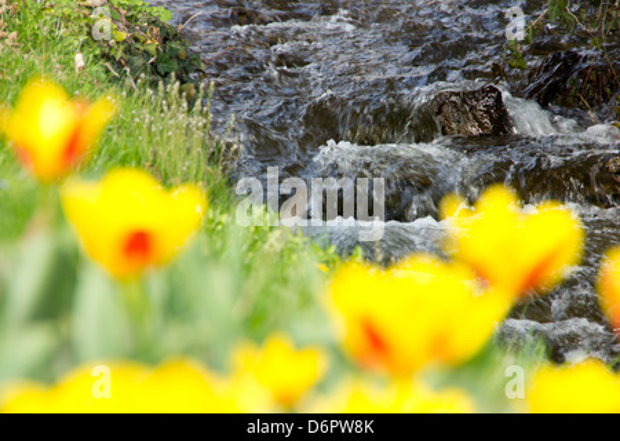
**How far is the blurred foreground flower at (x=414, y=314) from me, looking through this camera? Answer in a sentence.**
The z-distance from the camera to the blurred foreground flower at (x=414, y=314) is 45.6 cm.

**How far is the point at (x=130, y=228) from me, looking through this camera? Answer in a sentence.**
The z-distance from the camera to the point at (x=130, y=228) is 46.6 cm.

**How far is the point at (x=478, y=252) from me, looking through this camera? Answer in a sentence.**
The z-distance from the camera to the point at (x=478, y=252) is 48.8 cm.

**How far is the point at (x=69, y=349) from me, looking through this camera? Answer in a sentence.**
The z-distance from the camera to the point at (x=69, y=349) is 47.4 cm.

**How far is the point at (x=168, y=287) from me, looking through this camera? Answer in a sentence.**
The z-distance from the camera to the point at (x=168, y=287) is 48.9 cm.

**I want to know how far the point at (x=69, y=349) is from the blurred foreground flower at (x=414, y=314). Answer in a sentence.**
A straight line from the point at (x=69, y=349) to the blurred foreground flower at (x=414, y=314) would be 17.4 cm long.

